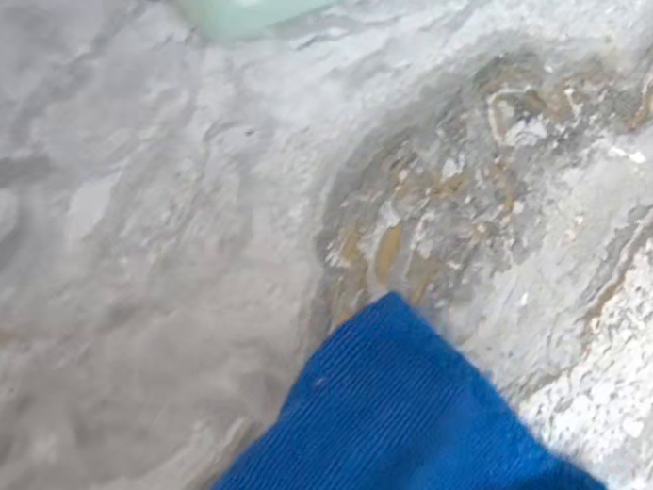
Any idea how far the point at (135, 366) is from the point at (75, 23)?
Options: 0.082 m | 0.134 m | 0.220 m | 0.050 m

0.082 m

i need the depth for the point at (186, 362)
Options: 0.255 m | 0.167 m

0.167 m

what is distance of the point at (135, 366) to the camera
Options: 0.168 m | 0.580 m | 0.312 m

0.168 m

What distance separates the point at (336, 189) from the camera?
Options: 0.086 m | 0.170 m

0.170 m

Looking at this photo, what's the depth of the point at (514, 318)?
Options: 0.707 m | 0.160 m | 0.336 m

0.160 m

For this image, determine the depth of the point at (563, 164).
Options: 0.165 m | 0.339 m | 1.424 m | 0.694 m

0.165 m

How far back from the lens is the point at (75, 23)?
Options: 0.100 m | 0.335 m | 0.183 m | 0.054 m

0.183 m

